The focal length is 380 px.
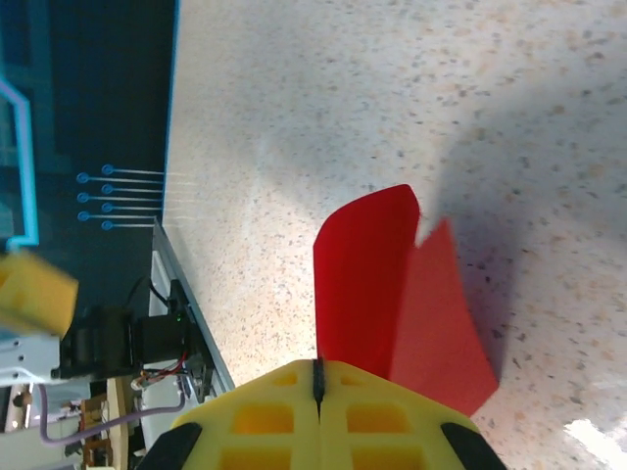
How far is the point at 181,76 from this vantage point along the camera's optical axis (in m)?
0.570

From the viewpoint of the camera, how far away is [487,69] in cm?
14.9

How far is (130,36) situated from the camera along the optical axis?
0.620 metres

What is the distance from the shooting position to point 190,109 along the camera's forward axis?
0.524 m

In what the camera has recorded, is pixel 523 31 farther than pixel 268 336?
No

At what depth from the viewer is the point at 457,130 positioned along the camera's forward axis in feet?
0.529

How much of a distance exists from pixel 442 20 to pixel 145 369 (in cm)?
53.5

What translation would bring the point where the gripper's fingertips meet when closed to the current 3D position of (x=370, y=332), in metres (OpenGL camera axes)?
(0.017, 0.003, -0.036)

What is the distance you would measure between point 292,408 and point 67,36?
723 millimetres

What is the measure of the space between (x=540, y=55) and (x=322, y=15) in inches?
6.22

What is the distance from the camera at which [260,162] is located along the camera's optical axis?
332mm

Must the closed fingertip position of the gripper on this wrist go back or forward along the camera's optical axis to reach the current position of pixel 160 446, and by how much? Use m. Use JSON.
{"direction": "back", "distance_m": 0.037}

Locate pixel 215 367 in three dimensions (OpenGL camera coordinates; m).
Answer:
(-0.118, -0.152, -0.453)

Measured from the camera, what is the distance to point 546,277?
0.431 ft

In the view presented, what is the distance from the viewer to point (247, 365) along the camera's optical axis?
364 millimetres

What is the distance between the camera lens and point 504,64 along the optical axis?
0.143m

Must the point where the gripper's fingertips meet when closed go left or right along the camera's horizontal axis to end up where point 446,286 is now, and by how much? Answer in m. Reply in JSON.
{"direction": "right", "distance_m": 0.050}

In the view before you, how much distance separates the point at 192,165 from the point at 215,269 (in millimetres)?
163

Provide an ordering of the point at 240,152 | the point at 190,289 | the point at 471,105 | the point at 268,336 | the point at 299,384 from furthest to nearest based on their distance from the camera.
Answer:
the point at 190,289 → the point at 240,152 → the point at 268,336 → the point at 471,105 → the point at 299,384

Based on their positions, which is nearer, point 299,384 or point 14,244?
point 299,384

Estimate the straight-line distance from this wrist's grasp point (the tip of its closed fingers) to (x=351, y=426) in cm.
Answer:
2.6

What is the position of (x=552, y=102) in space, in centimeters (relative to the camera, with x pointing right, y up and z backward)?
(8.1, 4.6, -12.9)

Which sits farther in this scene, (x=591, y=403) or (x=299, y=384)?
(x=591, y=403)

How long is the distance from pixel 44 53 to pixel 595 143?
0.725 meters

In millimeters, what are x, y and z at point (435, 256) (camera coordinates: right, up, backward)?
(48, -7, -154)

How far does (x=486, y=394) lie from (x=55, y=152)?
0.733 m

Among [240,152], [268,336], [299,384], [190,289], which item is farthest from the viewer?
[190,289]
